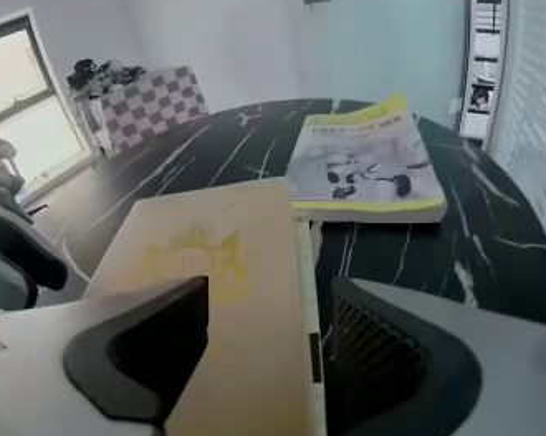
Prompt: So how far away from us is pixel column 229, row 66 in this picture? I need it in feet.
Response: ~6.0 feet

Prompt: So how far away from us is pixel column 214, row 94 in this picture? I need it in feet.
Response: ~7.1 feet

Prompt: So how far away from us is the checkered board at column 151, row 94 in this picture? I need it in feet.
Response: ~4.1 feet

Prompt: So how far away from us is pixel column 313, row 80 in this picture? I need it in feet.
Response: ~5.0 feet

